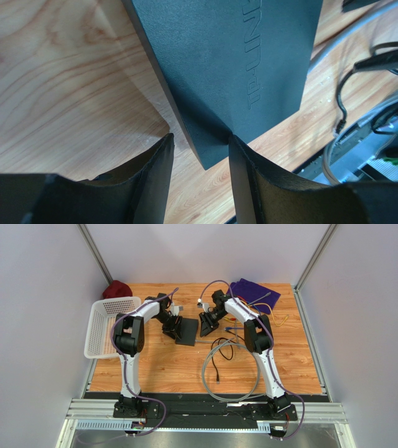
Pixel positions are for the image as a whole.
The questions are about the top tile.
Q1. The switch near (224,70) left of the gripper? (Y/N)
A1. N

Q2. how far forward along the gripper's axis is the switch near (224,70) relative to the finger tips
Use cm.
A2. 0.6 centimetres

